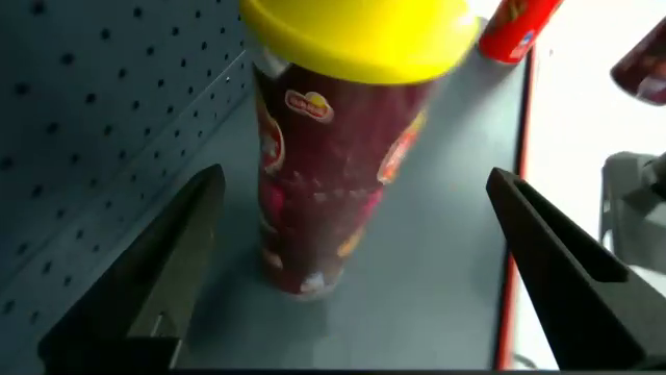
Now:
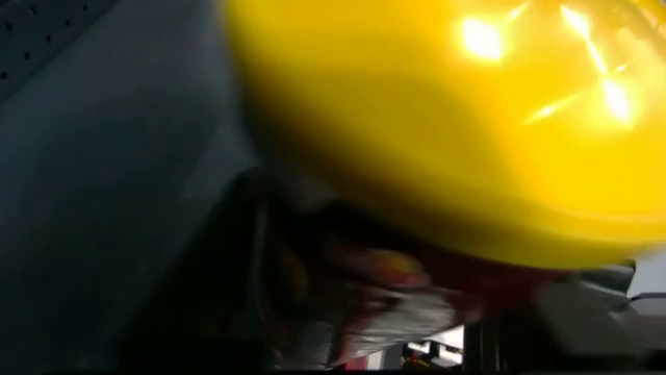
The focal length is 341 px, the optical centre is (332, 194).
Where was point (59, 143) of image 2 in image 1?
[251, 176]
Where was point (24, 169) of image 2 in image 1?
[228, 197]
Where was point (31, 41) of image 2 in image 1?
[234, 89]
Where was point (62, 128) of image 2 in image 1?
[252, 164]
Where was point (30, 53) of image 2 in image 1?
[231, 99]
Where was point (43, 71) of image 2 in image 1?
[233, 112]
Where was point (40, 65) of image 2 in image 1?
[234, 107]
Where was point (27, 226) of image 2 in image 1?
[234, 247]
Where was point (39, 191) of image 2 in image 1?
[240, 217]
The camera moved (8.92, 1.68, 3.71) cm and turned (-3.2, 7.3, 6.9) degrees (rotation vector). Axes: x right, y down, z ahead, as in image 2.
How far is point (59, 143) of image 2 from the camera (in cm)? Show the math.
Same point in image 1: (251, 176)
Lens distortion: small
With the camera's turn undone = (251, 176) rotated by (3.2, -7.3, -6.9) degrees = (200, 169)
Shift in x = 200 - 59 = 141 px
Pixels from centre = 200 - 332 = -132 px
Depth = (focal length * move right - pixels from centre * move ahead) / shift = (341 * 8.92 - (-132) * 3.71) / 141 = (3041.72 - (-489.72)) / 141 = 3531.44 / 141 = 25.0 cm
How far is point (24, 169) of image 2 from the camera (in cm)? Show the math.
Same point in image 1: (228, 197)
Lens distortion: small
With the camera's turn undone = (228, 197) rotated by (3.2, -7.3, -6.9) degrees = (178, 193)
Shift in x = 178 - 24 = 154 px
Pixels from centre = 178 - 332 = -154 px
Depth = (focal length * move right - pixels from centre * move ahead) / shift = (341 * 8.92 - (-154) * 3.71) / 154 = (3041.72 - (-571.34)) / 154 = 3613.06 / 154 = 23.5 cm
